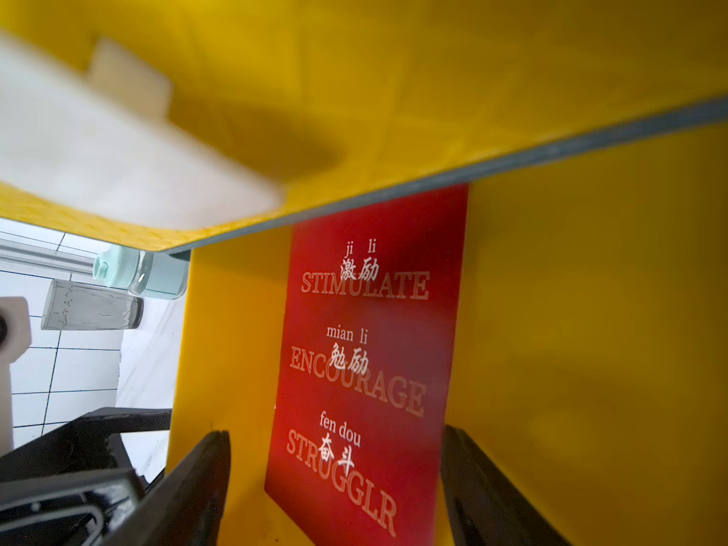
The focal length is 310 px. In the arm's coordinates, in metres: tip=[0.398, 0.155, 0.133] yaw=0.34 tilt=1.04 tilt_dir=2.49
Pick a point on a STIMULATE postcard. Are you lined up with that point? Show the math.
STIMULATE postcard: at (370, 355)
Where the gripper would land if lowered vertically: (391, 437)
Error right in the image ≈ -0.006 m
Error up in the image ≈ 0.029 m
Image right, in the arm's axes = (cos(yaw), sin(yaw)) = (cos(0.34), sin(0.34)) = (0.943, 0.333)
Image up, in the arm's axes = (-sin(yaw), cos(yaw)) = (-0.333, 0.943)
Move = error right × image right + error up × image up = -0.006 × (0.943, 0.333) + 0.029 × (-0.333, 0.943) = (-0.015, 0.025) m
Goal = tip + move = (0.398, 0.155) + (-0.015, 0.025) = (0.383, 0.180) m
Distance to move = √((-0.015)² + 0.025²) = 0.029 m
Lined up (within 0.02 m)? 0.029 ≥ 0.02, so no
